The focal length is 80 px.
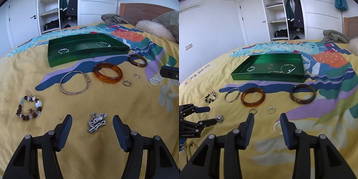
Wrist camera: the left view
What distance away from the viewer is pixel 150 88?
0.172 metres

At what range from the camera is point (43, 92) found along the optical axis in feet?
0.562

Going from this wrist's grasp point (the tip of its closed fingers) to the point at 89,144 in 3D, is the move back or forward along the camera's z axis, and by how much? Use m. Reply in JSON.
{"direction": "back", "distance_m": 0.022}

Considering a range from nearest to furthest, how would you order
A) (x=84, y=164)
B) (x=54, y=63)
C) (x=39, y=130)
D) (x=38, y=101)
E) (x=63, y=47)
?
1. (x=84, y=164)
2. (x=39, y=130)
3. (x=38, y=101)
4. (x=54, y=63)
5. (x=63, y=47)

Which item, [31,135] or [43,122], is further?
[43,122]

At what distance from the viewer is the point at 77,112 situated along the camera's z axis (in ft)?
0.468

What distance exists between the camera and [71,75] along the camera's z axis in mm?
202

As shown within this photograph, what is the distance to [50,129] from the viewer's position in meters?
0.120

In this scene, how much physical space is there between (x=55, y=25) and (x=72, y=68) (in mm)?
1645

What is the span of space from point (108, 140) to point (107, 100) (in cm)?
7.5

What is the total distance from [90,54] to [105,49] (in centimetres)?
5.5

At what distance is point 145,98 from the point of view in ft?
0.505

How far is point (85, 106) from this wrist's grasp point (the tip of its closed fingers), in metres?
0.027

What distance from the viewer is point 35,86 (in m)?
0.183

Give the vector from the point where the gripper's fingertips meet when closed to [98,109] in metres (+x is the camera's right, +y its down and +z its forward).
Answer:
(0.011, -0.006, 0.018)

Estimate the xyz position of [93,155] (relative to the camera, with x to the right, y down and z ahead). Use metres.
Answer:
(0.005, 0.095, 0.095)

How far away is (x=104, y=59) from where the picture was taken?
0.842 ft

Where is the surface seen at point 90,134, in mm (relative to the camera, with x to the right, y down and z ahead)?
(2, 69, 118)

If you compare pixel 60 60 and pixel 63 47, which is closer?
pixel 60 60

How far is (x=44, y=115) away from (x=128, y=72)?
227mm

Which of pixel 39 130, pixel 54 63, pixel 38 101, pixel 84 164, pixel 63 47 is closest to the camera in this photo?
pixel 84 164

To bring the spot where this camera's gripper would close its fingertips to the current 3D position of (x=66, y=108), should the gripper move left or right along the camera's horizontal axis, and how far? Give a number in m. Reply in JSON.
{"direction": "left", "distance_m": 0.046}

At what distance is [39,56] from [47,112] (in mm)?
261

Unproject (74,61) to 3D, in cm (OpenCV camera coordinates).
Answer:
(-4.5, -8.4, 24.2)

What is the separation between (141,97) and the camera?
0.512 feet

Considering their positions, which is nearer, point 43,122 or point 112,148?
point 112,148

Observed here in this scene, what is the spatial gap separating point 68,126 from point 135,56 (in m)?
0.330
